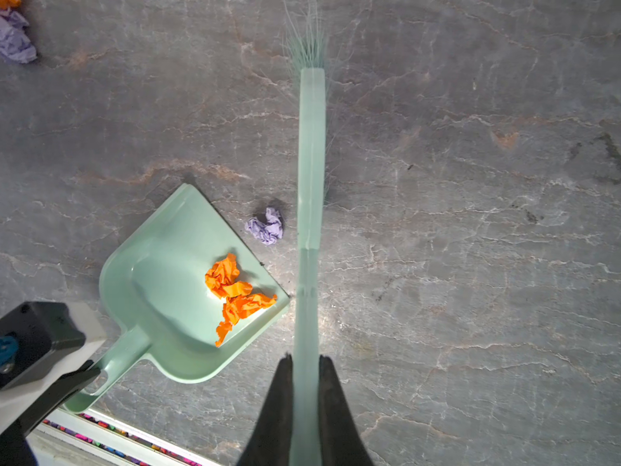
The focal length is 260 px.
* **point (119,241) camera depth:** 26.2 centimetres
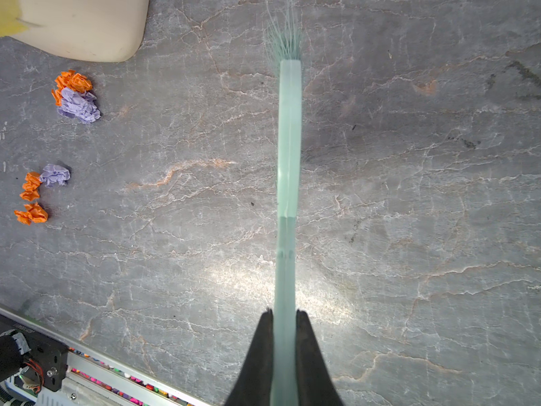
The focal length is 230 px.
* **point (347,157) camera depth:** 24.4 centimetres
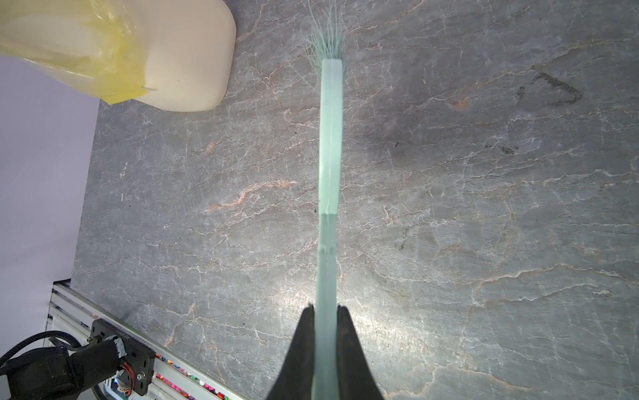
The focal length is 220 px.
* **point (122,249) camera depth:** 47.4 centimetres
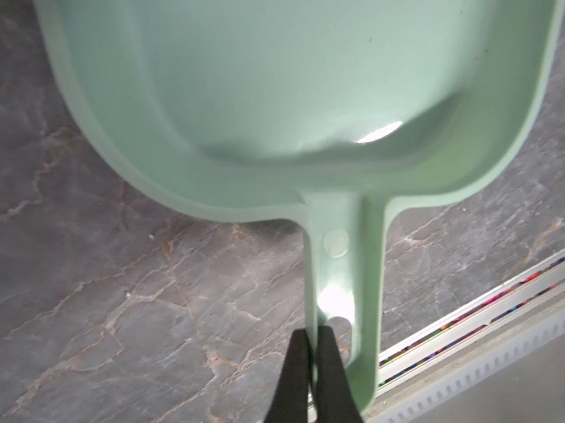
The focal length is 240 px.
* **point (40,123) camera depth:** 8.8 centimetres
